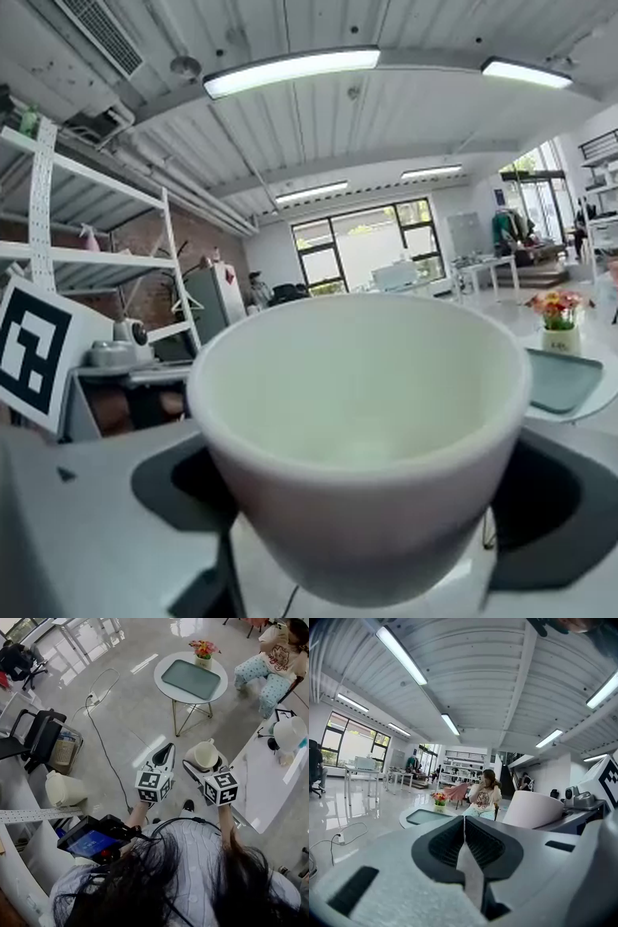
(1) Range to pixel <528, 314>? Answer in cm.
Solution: 224
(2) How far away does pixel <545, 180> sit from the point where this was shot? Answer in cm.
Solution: 337
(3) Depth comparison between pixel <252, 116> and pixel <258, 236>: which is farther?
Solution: pixel <258, 236>
